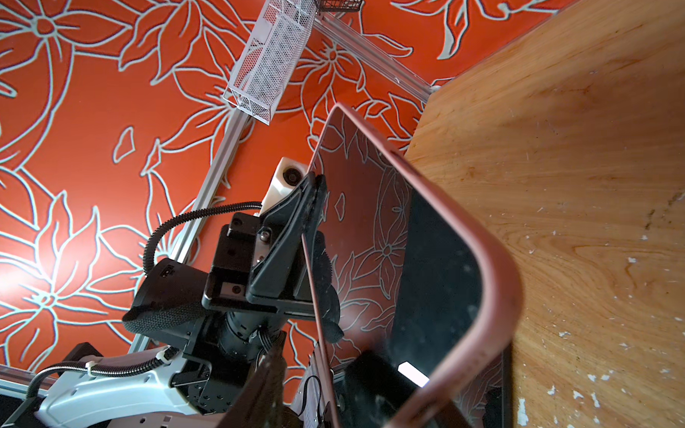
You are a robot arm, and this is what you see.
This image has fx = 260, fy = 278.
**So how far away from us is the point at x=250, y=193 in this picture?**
approx. 0.668 metres

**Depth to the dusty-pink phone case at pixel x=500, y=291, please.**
approx. 0.047 metres

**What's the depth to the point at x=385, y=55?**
approx. 0.695 metres

